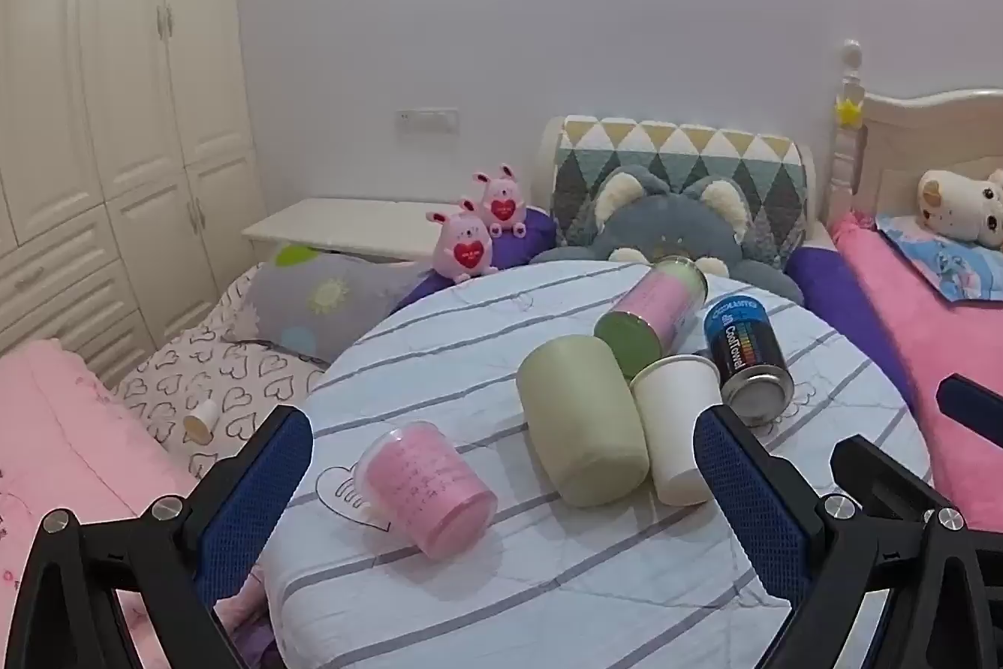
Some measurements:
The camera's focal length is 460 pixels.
[request] If a sheet slid horizontally across the camera's lens and covered the green-and-pink canister before the pink cup at (411,474), which side did it come in from, left or right?
Options: right | left
[reply] right
[request] If you packed items into a bag while scanning the picture left to right, would the green-and-pink canister go in after the pink cup at (411,474)?
Options: no | yes
[reply] yes
[request] If a second camera were placed far out along the first camera's view direction, facing back at it, which object would it see as closer, the green-and-pink canister or the pink cup at (411,474)?
Options: the green-and-pink canister | the pink cup
[reply] the green-and-pink canister
[request] If the white paper cup at (674,390) were dragged vertically to the bottom of the photo, would the bottom-right quarter contain it?
Options: yes | no
[reply] yes
[request] In a nearest-first ordering of the pink cup at (411,474) and the green-and-pink canister by distance from the camera, would placing the green-and-pink canister first be correct or wrong?
Options: wrong | correct
[reply] wrong
